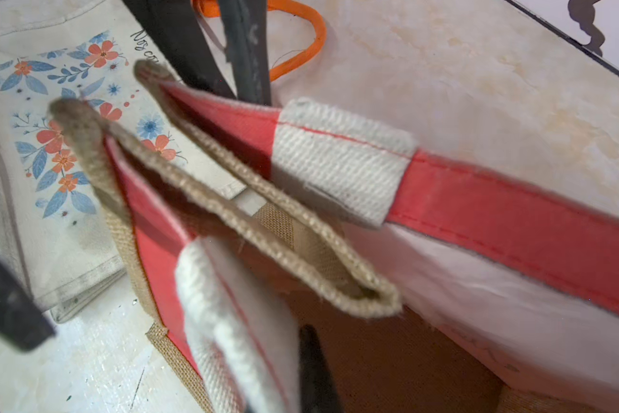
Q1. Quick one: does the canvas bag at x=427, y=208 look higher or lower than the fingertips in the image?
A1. higher

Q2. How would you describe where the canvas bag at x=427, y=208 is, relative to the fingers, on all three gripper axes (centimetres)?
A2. 4.0 right; 3.3 up; 1.9 forward

